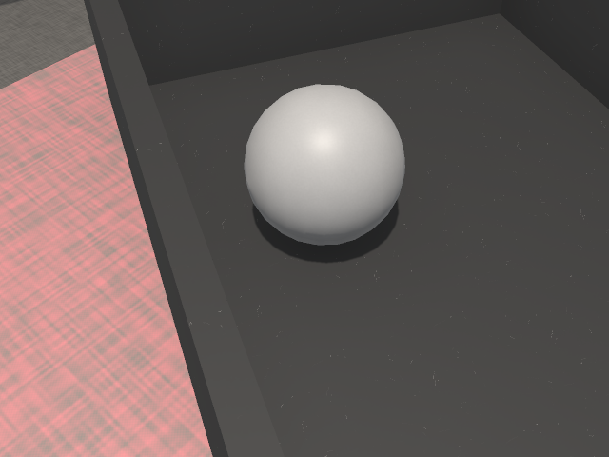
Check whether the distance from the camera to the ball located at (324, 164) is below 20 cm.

no

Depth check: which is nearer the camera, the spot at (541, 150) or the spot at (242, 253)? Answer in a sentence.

Out of the spot at (541, 150) and the spot at (242, 253), closest to the camera is the spot at (242, 253).

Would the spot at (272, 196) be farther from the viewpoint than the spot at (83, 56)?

no

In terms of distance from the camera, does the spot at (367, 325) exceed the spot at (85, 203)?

no

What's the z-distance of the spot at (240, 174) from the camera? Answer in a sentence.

The camera sees the spot at (240, 174) at a depth of 32.1 cm.

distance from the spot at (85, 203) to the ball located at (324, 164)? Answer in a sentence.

As the crow flies, the spot at (85, 203) to the ball located at (324, 164) is 13.2 cm.

